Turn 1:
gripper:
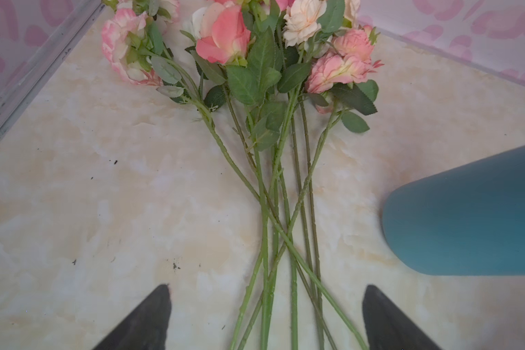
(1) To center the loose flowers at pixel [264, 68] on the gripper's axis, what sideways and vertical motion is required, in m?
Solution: I'd say 0.004m to the right and 0.064m up.
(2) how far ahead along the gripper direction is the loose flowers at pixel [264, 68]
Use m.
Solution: The loose flowers at pixel [264, 68]: 0.225m.
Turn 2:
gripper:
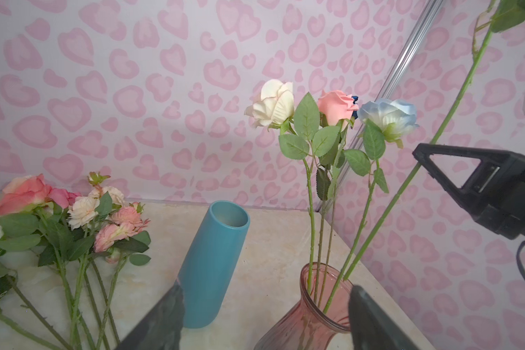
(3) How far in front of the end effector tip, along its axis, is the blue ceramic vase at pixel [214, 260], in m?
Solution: That'd be 0.203m.
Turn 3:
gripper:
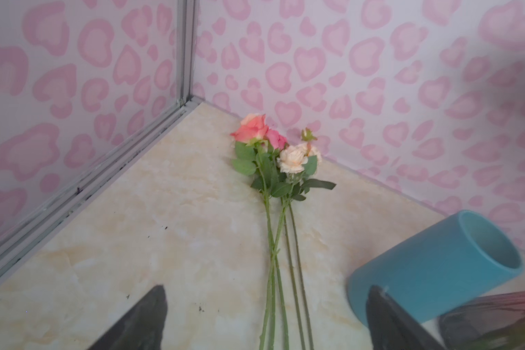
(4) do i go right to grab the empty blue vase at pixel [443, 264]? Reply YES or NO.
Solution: YES
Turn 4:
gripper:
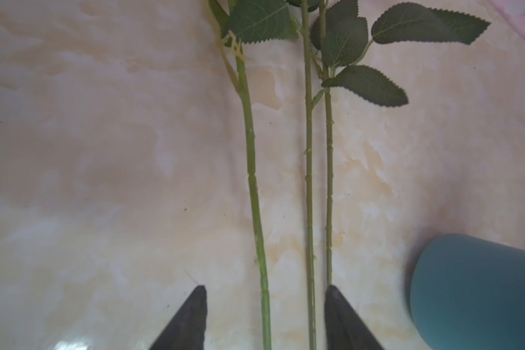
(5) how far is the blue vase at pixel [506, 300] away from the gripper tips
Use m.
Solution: About 0.164m from the blue vase at pixel [506, 300].
